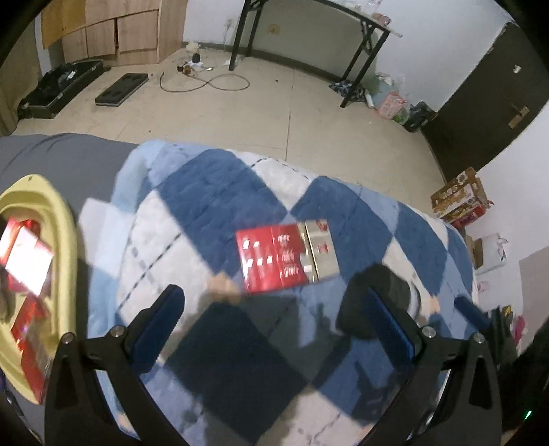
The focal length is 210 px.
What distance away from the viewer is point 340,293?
200 mm

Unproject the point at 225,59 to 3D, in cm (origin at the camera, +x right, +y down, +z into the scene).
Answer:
(-35.3, -122.9, 117.0)

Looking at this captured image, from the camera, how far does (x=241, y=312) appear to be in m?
0.172

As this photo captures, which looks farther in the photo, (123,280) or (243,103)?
(243,103)

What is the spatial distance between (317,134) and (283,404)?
3.854 feet

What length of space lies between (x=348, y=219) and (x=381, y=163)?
1.161 meters

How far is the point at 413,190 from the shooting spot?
1159 mm

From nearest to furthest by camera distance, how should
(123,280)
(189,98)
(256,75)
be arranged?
(123,280)
(189,98)
(256,75)

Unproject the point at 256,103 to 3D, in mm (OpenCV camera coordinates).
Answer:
(-97, -685, 1040)

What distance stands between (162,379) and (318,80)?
6.219 feet

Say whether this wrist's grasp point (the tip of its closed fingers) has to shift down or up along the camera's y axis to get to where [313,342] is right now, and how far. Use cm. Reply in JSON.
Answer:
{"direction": "down", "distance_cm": 7.6}

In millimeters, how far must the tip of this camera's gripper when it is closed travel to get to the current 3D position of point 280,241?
53

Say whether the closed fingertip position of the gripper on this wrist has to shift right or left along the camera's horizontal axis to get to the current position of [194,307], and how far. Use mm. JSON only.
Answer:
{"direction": "left", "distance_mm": 68}

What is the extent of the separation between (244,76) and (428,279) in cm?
146.3

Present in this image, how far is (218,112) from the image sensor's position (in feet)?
3.054

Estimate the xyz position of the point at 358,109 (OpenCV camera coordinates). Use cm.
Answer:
(65.5, -90.0, 136.4)

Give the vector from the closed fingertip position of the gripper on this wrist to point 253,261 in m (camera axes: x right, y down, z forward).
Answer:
(-0.016, -0.007, 0.038)

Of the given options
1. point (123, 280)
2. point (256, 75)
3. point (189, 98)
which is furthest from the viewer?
point (256, 75)

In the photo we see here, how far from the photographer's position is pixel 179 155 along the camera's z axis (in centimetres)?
20.9

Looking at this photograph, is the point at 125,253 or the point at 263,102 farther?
the point at 263,102

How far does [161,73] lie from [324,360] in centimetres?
156.0

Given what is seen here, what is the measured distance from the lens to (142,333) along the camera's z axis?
62 millimetres

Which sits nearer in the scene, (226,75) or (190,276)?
(190,276)

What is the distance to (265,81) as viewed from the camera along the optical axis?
1.173m

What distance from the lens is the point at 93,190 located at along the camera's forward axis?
171mm

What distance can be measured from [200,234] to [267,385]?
0.154m

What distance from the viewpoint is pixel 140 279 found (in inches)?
6.25
